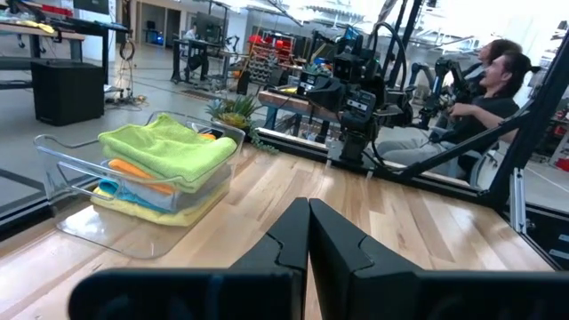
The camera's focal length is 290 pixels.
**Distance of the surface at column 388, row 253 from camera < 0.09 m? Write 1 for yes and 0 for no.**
1

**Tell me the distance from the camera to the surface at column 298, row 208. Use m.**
0.09

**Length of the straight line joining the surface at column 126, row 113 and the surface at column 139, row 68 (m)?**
2.01

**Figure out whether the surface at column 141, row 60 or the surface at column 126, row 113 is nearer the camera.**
surface at column 126, row 113

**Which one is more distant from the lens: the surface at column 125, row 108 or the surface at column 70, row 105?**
surface at column 125, row 108

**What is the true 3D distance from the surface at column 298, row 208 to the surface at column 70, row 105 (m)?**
3.59

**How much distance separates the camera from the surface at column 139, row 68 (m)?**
5.18

